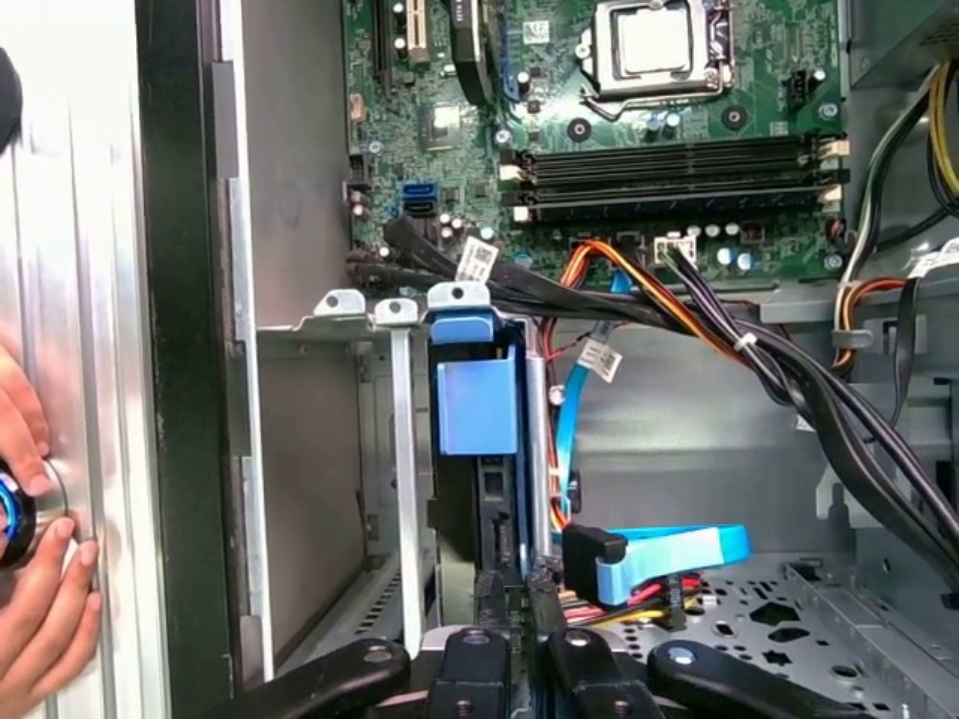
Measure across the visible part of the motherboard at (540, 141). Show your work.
Actual span ~ 23.8 cm
Endpoints: (349, 141), (845, 141)
Span in the image = 845 - 349 = 496 px
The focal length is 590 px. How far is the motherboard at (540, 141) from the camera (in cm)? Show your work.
Distance = focal length * actual span / span in the image = 590 * 23.8 / 496 = 28.3 cm
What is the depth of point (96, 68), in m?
0.346
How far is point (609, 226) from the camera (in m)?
0.290
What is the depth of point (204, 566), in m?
0.157
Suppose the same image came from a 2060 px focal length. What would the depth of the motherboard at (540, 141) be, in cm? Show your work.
Distance = focal length * actual span / span in the image = 2060 * 23.8 / 496 = 98.8 cm
